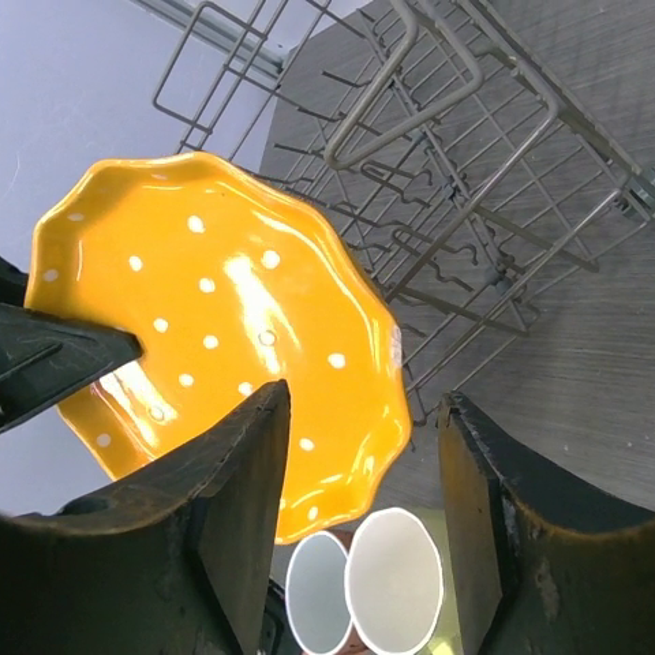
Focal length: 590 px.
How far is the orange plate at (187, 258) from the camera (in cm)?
26.5
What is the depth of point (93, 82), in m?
0.824
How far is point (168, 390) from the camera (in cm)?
29.3
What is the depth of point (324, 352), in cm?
25.7
